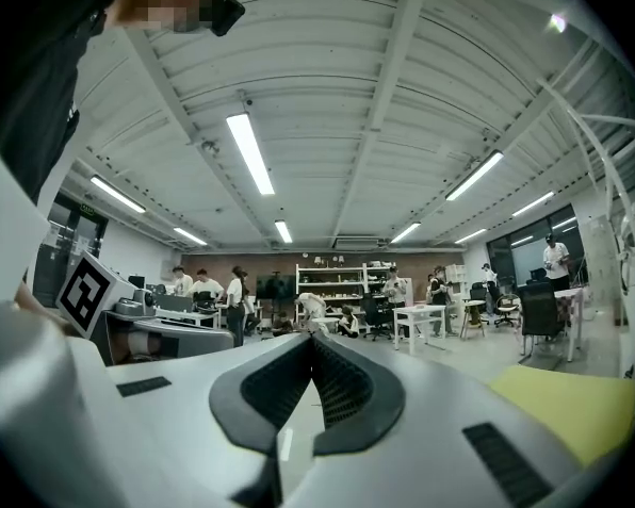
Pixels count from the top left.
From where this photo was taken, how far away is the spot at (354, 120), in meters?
1.48 meters
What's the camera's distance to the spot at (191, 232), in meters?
3.42 meters
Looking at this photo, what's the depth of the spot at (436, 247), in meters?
4.59 meters
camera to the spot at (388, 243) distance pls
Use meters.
4.51 meters
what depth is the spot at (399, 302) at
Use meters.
3.09 meters
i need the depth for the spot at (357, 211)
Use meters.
3.47 meters
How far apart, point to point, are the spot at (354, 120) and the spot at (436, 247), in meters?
4.81 meters
